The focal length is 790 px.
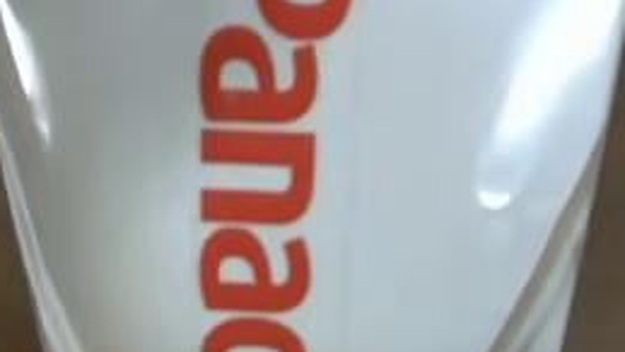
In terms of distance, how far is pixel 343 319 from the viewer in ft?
0.21

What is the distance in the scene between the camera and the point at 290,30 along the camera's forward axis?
5.8cm

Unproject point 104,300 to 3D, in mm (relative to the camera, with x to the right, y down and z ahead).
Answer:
(-17, 10, 64)

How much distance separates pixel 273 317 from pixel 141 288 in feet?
0.04

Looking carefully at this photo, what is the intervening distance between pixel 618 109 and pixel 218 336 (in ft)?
0.26

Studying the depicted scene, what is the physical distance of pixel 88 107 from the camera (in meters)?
0.06

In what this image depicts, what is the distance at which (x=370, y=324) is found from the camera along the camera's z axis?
0.06 meters

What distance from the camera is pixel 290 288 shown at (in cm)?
6.3

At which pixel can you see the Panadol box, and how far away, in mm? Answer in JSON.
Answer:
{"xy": [305, 179], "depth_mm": 60}

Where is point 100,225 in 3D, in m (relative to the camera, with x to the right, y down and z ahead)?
(-0.017, 0.004, 0.063)

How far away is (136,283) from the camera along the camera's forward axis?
6.4cm

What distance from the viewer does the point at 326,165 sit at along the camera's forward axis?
0.06 m

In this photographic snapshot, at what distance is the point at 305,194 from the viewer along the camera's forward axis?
6.1 centimetres
